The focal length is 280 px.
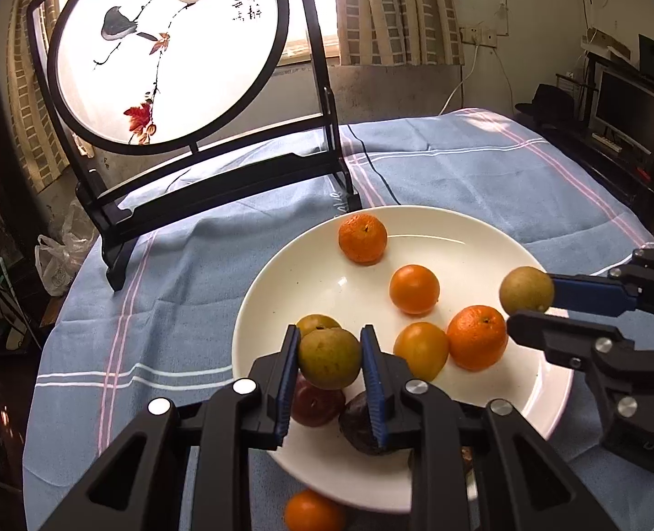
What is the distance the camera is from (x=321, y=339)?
0.341ft

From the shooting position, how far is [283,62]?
765 millimetres

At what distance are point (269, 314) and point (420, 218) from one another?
16.7 centimetres

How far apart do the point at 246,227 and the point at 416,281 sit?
0.230 meters

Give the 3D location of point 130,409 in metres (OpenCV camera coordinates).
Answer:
(-0.162, 0.119, 0.167)

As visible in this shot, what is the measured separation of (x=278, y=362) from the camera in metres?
0.091

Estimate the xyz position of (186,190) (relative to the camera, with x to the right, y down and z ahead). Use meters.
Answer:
(-0.184, -0.098, 0.328)

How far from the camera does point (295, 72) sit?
0.800m

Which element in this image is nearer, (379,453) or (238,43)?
(379,453)

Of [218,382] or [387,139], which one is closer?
[218,382]

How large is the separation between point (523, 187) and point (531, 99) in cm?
108.3

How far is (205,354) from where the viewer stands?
0.730ft

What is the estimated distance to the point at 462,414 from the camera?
0.222 feet

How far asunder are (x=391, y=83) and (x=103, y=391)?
114.0 centimetres

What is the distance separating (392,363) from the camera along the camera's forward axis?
93 millimetres

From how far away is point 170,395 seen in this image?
193 millimetres

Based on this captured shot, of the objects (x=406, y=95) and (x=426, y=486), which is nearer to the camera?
(x=426, y=486)

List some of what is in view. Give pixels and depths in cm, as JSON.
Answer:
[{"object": "white plate", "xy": [470, 243], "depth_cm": 23.9}, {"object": "round bird painting", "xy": [169, 50], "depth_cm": 20.3}, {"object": "green-brown round fruit", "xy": [328, 356], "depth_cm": 10.0}, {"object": "cloth", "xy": [470, 165], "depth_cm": 37.6}]
